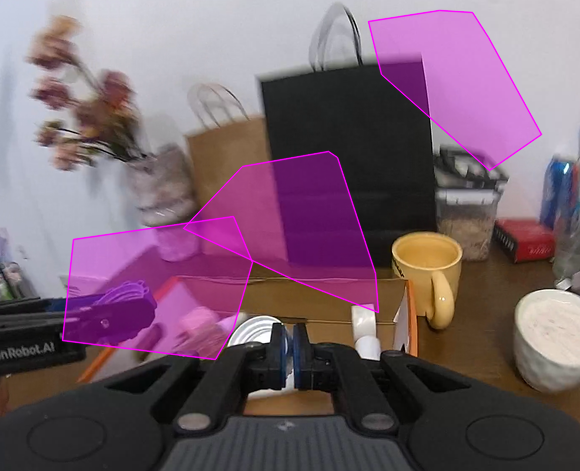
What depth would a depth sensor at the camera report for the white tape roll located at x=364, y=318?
Maybe 13.3 inches.
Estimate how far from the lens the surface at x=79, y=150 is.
The depth is 20.8 inches.
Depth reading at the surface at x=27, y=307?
6.4 inches.
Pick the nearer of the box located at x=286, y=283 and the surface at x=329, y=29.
The box located at x=286, y=283.
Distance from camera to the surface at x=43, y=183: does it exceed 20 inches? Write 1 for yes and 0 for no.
1
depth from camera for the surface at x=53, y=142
Looks like 23.0 inches.
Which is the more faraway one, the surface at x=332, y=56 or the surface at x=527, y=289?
The surface at x=332, y=56, it's more distant.
